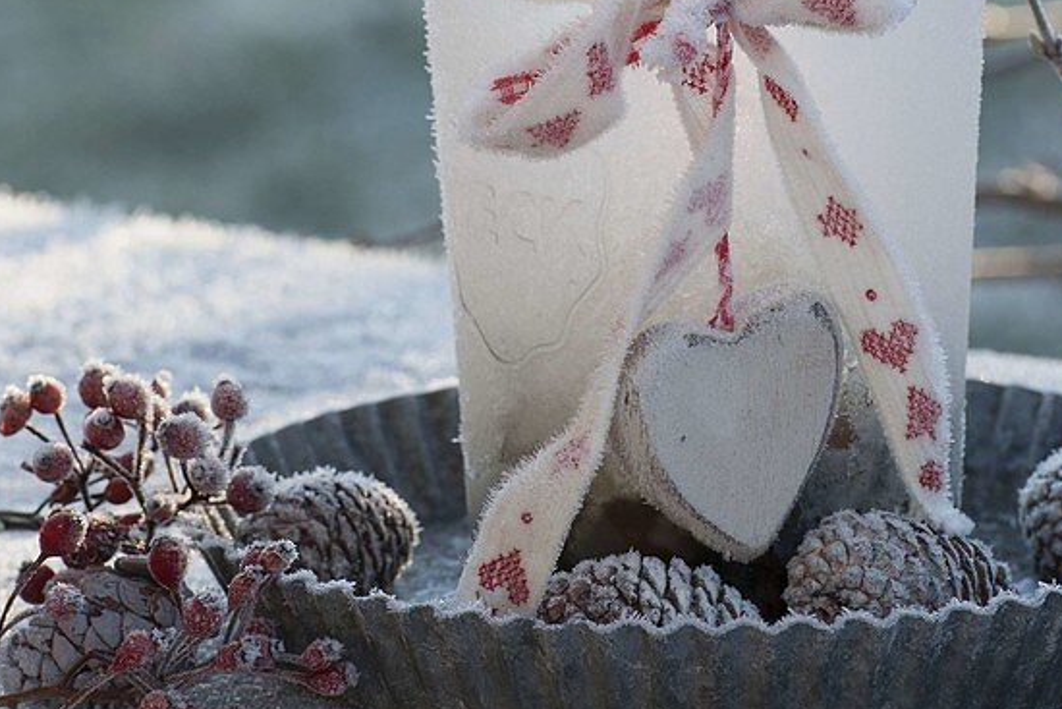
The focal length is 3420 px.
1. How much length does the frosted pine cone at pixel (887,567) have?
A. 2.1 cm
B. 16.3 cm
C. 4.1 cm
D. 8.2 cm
C
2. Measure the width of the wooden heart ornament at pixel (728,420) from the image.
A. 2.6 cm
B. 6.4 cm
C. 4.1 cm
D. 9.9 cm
C
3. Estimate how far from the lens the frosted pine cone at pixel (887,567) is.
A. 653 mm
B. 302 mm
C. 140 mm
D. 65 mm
A
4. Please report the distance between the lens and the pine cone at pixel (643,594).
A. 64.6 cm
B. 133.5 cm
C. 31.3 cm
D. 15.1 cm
A
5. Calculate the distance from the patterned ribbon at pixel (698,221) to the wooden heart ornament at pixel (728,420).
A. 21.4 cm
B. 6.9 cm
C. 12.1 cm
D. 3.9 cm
D
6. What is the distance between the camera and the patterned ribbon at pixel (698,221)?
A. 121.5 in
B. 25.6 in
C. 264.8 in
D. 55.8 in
B
